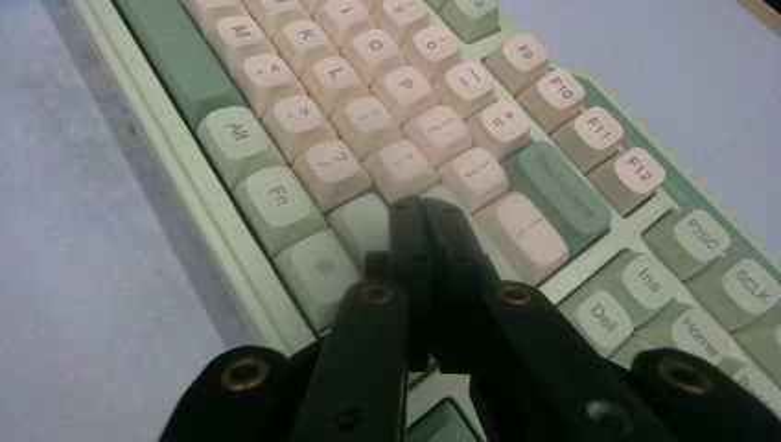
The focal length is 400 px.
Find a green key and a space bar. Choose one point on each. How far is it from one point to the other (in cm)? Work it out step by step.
Green key: at (544, 177), depth ≈ 12.4 cm
Space bar: at (199, 85), depth ≈ 11.8 cm
Gap in the image plane ≈ 10.8 cm
Depth gap = 12.4 - 11.8 = 0.6 cm
Distance = √(gap in the image plane² + depth gap²) = √(10.8² + 0.6²) = 10.8 cm
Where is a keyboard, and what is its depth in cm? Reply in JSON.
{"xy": [321, 109], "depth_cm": 12.8}
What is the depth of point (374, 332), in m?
0.06
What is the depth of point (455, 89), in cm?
13.4
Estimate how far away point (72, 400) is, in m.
0.10
